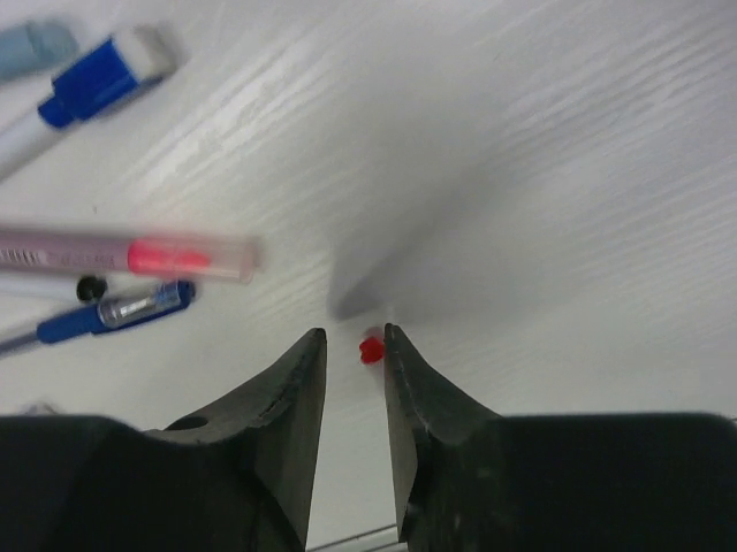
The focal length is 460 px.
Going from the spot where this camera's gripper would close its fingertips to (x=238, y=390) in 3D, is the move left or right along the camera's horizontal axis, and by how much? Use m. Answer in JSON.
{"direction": "left", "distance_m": 0.022}

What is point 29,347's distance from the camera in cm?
18.0

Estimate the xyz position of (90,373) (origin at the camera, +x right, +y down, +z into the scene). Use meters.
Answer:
(-0.114, 0.038, 0.183)

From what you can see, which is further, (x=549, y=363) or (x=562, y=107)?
(x=549, y=363)

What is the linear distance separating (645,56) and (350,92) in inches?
2.98

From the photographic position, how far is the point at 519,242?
139mm

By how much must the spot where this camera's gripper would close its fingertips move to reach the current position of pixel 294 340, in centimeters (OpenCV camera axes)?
(-2.3, 0.3, 1.6)

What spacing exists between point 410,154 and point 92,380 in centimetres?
15.7

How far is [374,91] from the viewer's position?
0.123 meters

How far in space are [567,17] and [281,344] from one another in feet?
0.433

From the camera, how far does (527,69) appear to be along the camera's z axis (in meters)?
0.117

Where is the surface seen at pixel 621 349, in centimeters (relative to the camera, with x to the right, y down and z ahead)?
(8.5, 2.4, 15.4)

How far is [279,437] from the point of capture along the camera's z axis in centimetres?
7.7

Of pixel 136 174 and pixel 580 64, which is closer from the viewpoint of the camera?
pixel 580 64

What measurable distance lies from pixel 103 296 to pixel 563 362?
0.165m

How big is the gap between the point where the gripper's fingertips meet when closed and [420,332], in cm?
2.4

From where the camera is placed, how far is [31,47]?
0.118 m

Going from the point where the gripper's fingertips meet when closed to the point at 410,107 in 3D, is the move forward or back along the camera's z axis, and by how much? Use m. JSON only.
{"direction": "back", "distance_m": 0.025}

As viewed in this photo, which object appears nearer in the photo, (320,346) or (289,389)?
(289,389)

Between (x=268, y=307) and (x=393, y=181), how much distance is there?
0.063 meters

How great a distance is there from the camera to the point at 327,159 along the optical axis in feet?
0.437

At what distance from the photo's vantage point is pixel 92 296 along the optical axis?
0.517ft

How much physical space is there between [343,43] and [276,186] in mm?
45

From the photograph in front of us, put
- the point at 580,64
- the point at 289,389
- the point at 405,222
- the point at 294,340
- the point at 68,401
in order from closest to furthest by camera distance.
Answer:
the point at 289,389, the point at 580,64, the point at 405,222, the point at 294,340, the point at 68,401

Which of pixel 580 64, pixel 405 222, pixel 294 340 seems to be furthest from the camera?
pixel 294 340

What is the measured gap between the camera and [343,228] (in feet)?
0.469

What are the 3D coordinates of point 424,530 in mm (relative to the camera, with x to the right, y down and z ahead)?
(8, 38, 68)
